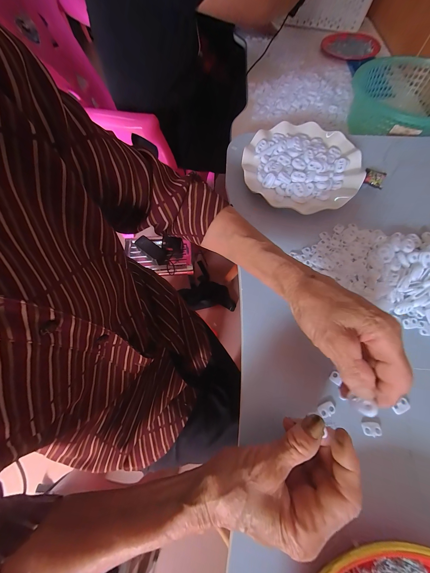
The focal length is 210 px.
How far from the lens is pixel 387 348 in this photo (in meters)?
0.16

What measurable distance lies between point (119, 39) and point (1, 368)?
127.5 centimetres

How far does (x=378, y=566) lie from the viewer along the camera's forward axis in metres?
0.17

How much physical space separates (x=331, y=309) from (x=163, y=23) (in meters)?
1.18

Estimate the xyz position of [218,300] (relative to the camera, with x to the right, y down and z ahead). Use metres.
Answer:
(0.016, 0.067, 0.993)

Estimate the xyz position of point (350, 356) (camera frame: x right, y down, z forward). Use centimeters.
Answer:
(10.1, 5.2, 15.9)

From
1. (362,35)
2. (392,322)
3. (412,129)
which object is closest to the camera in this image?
(392,322)

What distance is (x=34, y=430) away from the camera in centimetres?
20.0

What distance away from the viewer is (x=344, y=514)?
141 mm

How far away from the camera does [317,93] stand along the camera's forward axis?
1.565 feet

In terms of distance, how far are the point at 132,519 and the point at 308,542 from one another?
0.14 meters

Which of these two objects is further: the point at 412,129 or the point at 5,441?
the point at 412,129

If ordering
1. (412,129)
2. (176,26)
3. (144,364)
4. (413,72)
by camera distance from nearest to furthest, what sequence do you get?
(144,364) < (412,129) < (413,72) < (176,26)

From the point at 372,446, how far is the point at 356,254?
0.725 feet

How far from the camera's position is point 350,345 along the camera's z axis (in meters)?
0.16

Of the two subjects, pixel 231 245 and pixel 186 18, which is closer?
pixel 231 245

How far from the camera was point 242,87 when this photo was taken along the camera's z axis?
3.312 feet

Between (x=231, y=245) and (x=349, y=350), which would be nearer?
(x=349, y=350)

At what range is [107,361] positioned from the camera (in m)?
0.27

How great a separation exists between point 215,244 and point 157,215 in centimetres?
8.0

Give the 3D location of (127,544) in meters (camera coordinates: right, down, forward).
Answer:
(-0.070, 0.207, 0.171)

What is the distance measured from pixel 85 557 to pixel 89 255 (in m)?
0.26

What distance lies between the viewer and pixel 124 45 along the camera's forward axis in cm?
85.2
